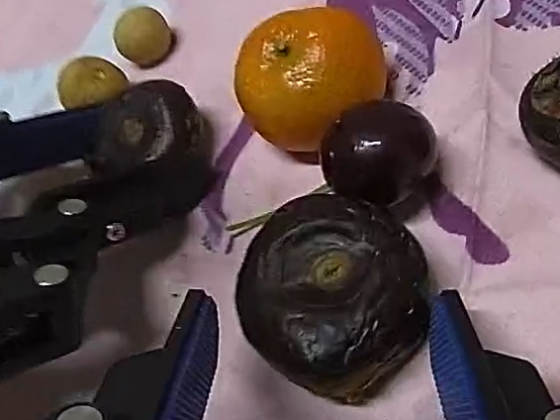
Query: Is the dark wrinkled round fruit seen at (332, 307) thinner than 0.85 inches in width? True or false?
Result: False.
Query: To head to the dark wrinkled round fruit seen at (332, 307), should the smooth dark purple fruit seen at (377, 151) move down or up in the image?
Result: Down.
Query: which direction does the smooth dark purple fruit seen at (377, 151) have to move sideways to be centered in the pic?
Result: Left.
